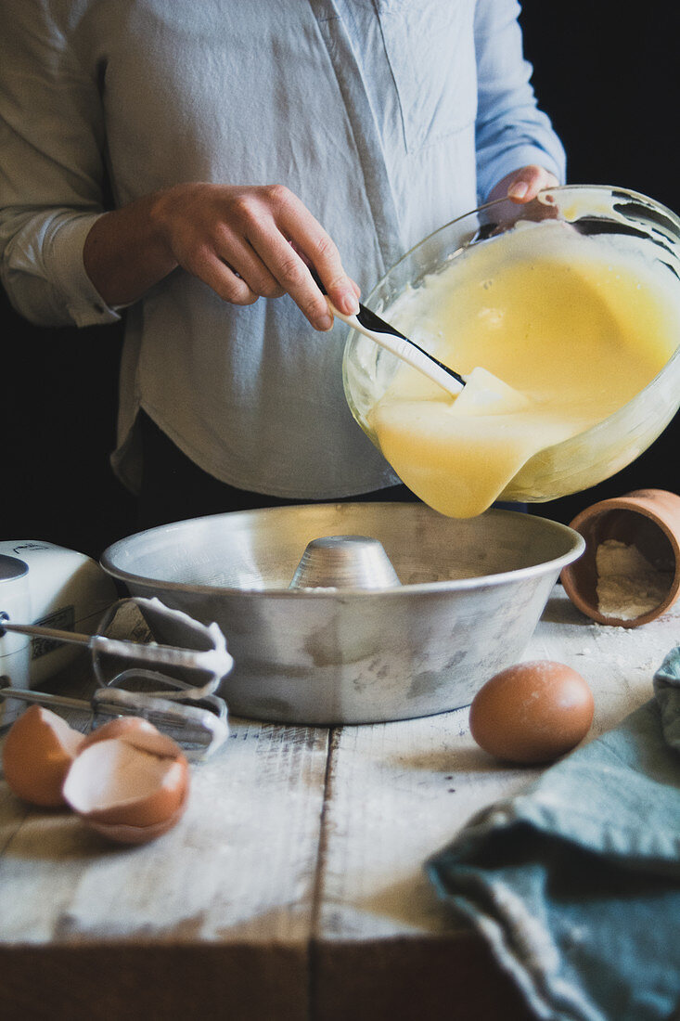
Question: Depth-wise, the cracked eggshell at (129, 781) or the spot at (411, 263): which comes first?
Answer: The cracked eggshell at (129, 781)

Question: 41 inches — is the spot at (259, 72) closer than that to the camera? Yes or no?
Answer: Yes

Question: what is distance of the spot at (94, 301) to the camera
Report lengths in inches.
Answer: About 29.5 inches

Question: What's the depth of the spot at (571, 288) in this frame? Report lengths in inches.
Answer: About 27.4 inches

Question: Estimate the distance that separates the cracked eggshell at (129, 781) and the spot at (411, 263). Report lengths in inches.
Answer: About 13.3 inches

